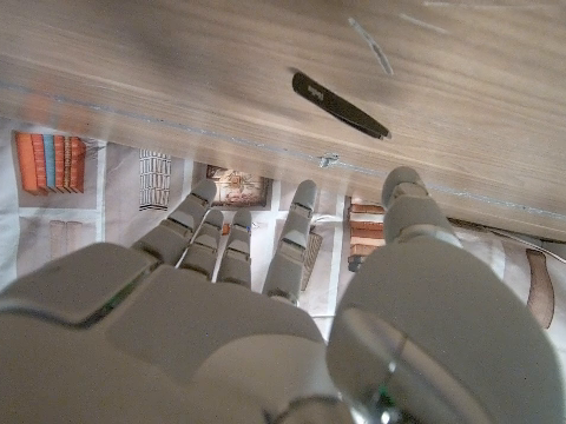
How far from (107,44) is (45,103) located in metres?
0.25

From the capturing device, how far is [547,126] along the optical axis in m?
0.15

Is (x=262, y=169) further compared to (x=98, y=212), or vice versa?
(x=98, y=212)

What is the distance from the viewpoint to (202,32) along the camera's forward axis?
121mm

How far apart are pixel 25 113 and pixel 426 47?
0.55m

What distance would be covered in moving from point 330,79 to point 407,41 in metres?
0.04

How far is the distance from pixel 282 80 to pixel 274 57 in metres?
0.02

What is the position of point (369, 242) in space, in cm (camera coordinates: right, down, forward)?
(19.0, 6.2, 58.8)

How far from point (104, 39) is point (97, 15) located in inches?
0.87

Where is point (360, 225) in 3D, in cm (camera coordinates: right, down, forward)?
(17.0, 2.9, 59.0)

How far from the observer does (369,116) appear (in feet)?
0.57

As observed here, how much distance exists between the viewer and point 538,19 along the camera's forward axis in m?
0.09

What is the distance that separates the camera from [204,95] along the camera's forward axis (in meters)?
0.19

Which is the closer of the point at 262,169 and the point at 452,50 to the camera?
the point at 452,50

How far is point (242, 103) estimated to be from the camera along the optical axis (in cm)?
19.3

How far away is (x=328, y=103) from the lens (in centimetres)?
15.2

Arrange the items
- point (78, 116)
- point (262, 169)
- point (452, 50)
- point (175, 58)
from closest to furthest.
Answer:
point (452, 50)
point (175, 58)
point (78, 116)
point (262, 169)

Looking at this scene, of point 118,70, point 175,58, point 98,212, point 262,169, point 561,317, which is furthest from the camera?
point 561,317

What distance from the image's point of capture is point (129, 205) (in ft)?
1.77

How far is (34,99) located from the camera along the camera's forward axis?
30.0 cm

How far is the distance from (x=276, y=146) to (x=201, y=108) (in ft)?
0.32

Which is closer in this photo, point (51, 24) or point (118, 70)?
point (51, 24)

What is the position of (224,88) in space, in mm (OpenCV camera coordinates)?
(-39, -75, 175)
